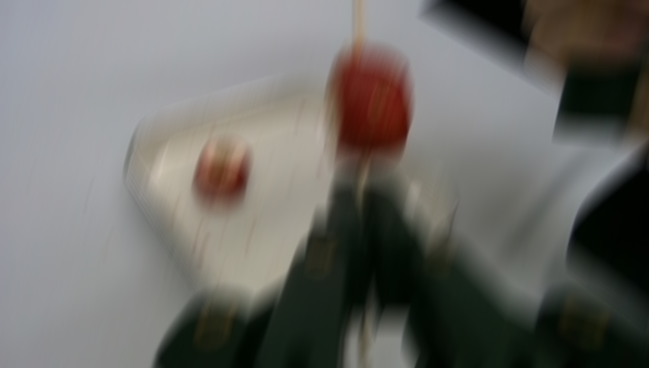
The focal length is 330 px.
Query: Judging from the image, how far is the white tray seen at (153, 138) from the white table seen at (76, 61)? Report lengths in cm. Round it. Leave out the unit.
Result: 12
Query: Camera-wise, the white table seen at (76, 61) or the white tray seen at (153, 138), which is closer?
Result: white tray
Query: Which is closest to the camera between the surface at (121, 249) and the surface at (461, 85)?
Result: surface at (121, 249)
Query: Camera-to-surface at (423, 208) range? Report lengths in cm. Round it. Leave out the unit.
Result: 22
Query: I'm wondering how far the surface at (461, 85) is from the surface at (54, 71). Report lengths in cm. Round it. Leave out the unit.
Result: 36
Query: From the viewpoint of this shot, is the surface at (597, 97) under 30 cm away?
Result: yes
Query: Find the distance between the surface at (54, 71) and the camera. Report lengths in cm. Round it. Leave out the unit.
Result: 23
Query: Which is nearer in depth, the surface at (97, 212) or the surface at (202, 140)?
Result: surface at (97, 212)
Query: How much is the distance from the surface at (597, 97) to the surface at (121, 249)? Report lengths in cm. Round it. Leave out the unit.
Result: 22
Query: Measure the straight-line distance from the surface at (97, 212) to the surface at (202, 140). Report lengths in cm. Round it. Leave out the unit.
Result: 7
